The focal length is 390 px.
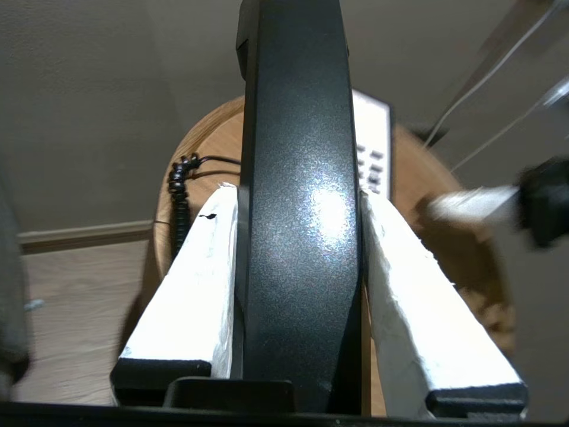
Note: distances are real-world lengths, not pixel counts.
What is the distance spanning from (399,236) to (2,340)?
555 mm

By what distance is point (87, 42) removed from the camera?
0.439m

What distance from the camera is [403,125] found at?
852 mm

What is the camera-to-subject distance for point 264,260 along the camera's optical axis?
0.349 ft

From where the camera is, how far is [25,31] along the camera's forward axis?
0.403 m

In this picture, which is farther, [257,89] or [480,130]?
[480,130]

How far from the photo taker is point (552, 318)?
99.7cm

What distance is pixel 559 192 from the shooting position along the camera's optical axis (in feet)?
0.981

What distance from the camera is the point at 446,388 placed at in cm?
6.9

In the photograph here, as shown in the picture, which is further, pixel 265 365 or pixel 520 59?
pixel 520 59

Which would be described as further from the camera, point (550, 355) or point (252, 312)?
point (550, 355)

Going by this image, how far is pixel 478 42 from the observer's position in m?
0.677

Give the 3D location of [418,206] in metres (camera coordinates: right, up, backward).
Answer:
(0.165, 0.009, -0.483)

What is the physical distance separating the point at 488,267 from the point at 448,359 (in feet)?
1.496

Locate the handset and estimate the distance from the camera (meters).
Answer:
[296,249], 0.109 meters

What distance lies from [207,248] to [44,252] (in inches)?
34.69

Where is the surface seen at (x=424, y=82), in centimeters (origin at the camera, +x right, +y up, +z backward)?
(25.9, 24.3, -72.9)

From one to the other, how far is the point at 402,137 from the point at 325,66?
0.425m
